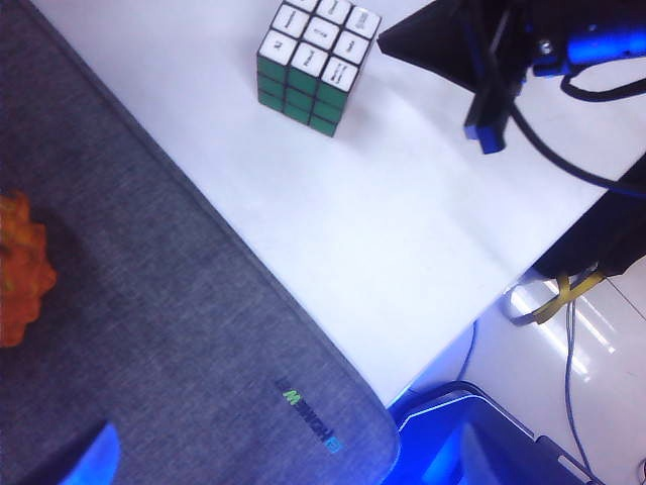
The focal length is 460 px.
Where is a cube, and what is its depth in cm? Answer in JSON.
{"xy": [317, 42], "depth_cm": 26.5}
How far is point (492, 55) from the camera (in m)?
0.219
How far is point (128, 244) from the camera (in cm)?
26.3
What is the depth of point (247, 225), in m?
0.296
